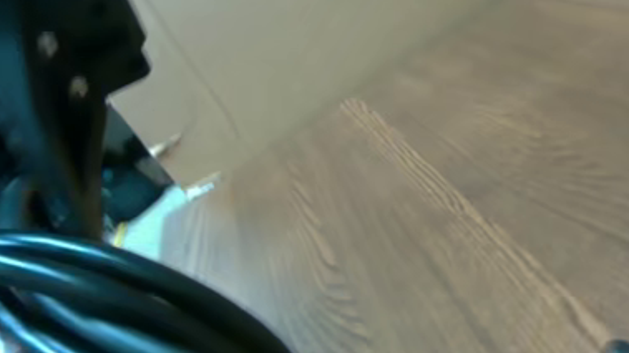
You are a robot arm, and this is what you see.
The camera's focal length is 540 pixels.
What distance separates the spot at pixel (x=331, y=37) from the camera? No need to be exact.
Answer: I'd estimate 98 centimetres.
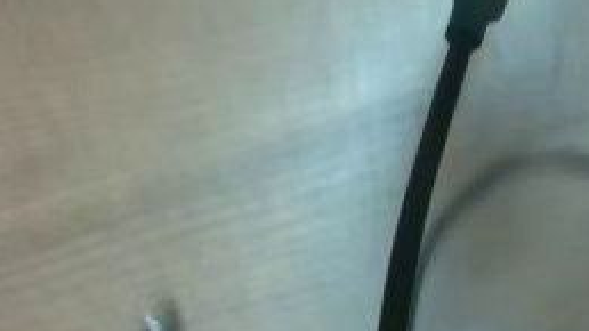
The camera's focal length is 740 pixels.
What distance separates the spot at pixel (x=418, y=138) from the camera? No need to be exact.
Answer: I'd estimate 29 centimetres.
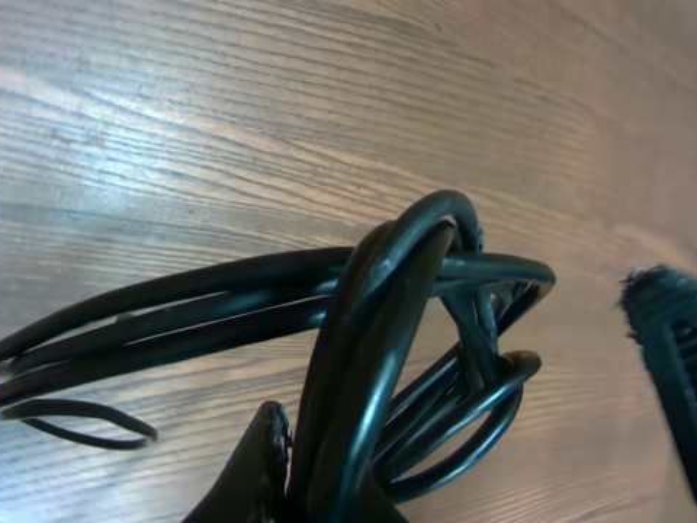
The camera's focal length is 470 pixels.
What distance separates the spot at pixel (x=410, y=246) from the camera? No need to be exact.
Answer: I'd estimate 8 centimetres.
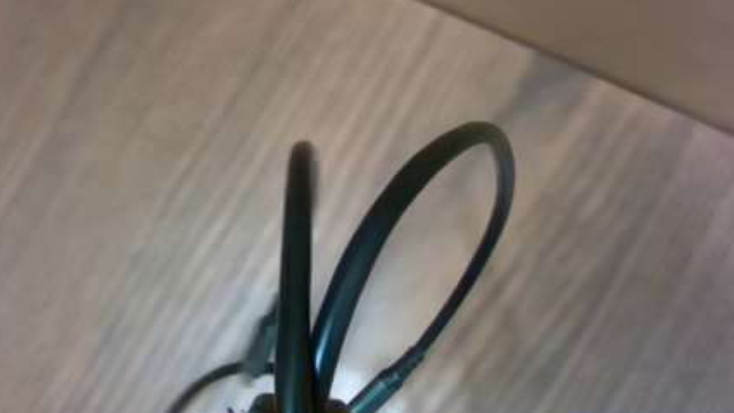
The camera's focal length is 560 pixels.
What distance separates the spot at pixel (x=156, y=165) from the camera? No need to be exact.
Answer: I'd estimate 28 centimetres.
